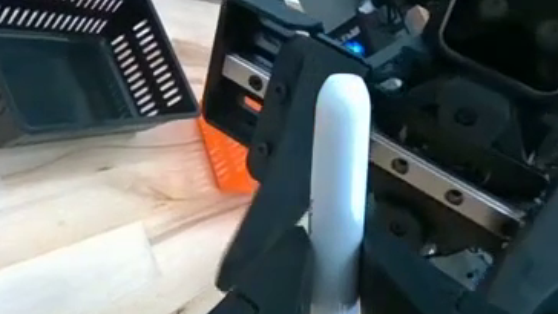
**Give an estimate of the distance between the spot at x=259, y=77 and the spot at x=296, y=155. (Unit: cm)**
5.1

**How long would a straight line from the spot at x=290, y=179 to the spot at x=279, y=19 be, in cm?**
6.5

**Looking at this photo, what's the depth of the spot at x=334, y=207, in cm?**
9.4

**Tell me the distance from the viewpoint to the spot at x=436, y=63. (Unit: cm)**
16.3

**The spot at x=296, y=155 or the spot at x=279, y=19, which one's closer?**
spot at x=296, y=155

**Depth-wise, how much farther is the spot at x=3, y=58 than the spot at x=290, y=179, in cm?**
20.4

**Say whether the spot at x=259, y=77 is located less than 8 cm from the camera that shot this. Write 1 for yes and 0 for no.**
0

**What's the spatial distance between the spot at x=334, y=207 and the spot at x=436, y=63, in cm?**
9.0

